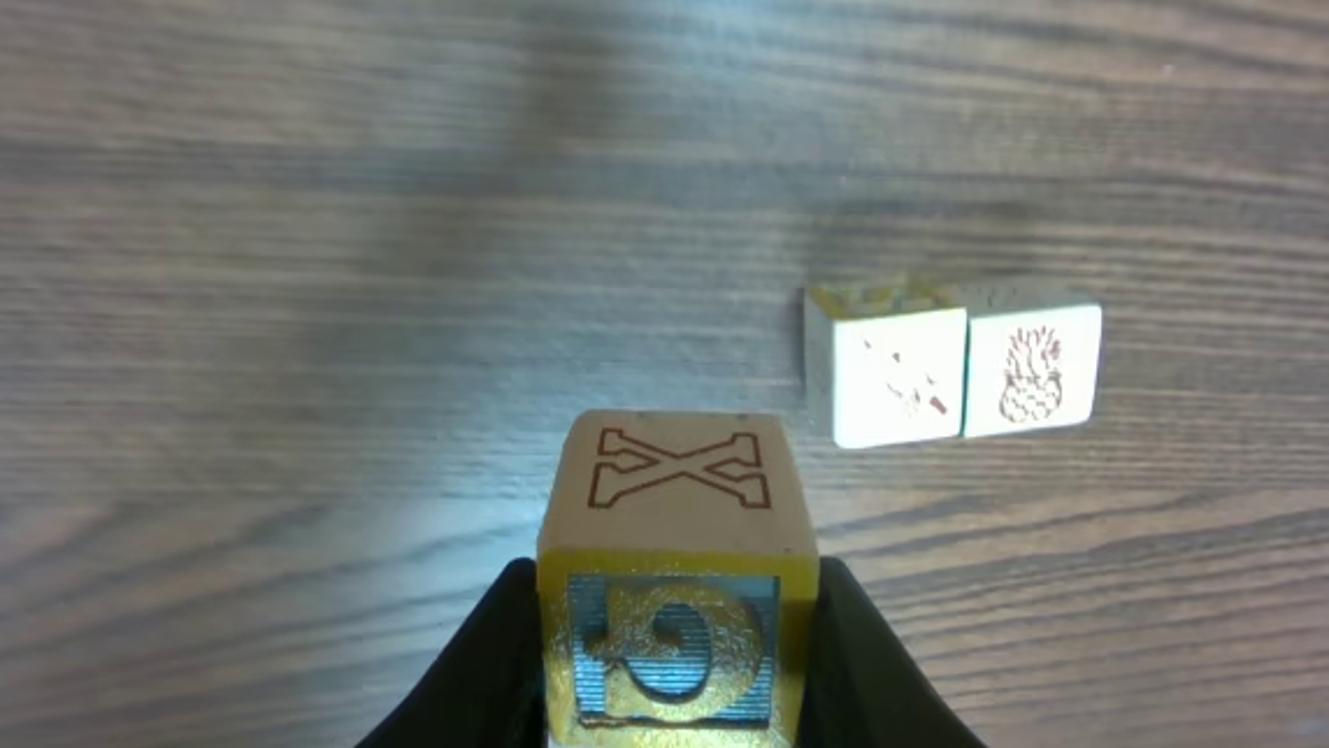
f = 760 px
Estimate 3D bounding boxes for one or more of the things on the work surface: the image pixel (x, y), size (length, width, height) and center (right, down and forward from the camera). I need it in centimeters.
white cube block: [884, 363], [3.3, 3.1, 3.1], [5.0, -0.5, 18.1] cm
white cube block: [1035, 344], [3.1, 3.0, 3.1], [8.1, -0.8, 18.3] cm

